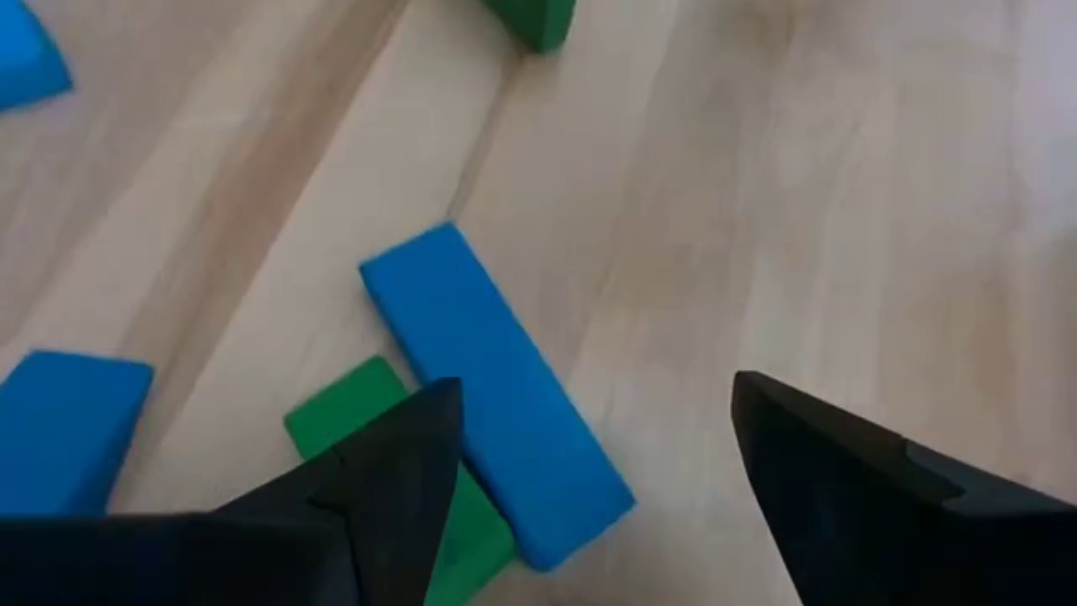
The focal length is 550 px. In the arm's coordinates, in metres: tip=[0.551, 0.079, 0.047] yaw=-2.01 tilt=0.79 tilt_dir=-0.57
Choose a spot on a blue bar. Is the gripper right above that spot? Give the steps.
Blue bar: at (497, 413)
Going straight down, the gripper lands at: (569, 426)
Error right in the image ≈ -0.019 m
Error up in the image ≈ 0.002 m
Image right, in the arm's axes = (cos(yaw), sin(yaw)) = (cos(-2.01), sin(-2.01)) = (-0.425, -0.905)
Image up, in the arm's axes = (-sin(yaw), cos(yaw)) = (0.905, -0.425)
Move = error right × image right + error up × image up = -0.019 × (-0.425, -0.905) + 0.002 × (0.905, -0.425) = (0.010, 0.016) m
Target = tip + move = (0.551, 0.079) + (0.010, 0.016) = (0.561, 0.095) m
Length of the move = √(0.010² + 0.016²) = 0.019 m
Lined up (within 0.02 m)? 0.019 < 0.02, so yes
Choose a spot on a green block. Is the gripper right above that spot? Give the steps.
Green block: at (352, 406)
Going straight down, the gripper lands at: (569, 426)
Error right in the image ≈ -0.055 m
Error up in the image ≈ 0.004 m
Image right, in the arm's axes = (cos(yaw), sin(yaw)) = (cos(-2.01), sin(-2.01)) = (-0.425, -0.905)
Image up, in the arm's axes = (-sin(yaw), cos(yaw)) = (0.905, -0.425)
Move = error right × image right + error up × image up = -0.055 × (-0.425, -0.905) + 0.004 × (0.905, -0.425) = (0.027, 0.048) m
Target = tip + move = (0.551, 0.079) + (0.027, 0.048) = (0.578, 0.127) m
Length of the move = √(0.027² + 0.048²) = 0.055 m
Lined up (within 0.02 m)? 0.055 ≥ 0.02, so no
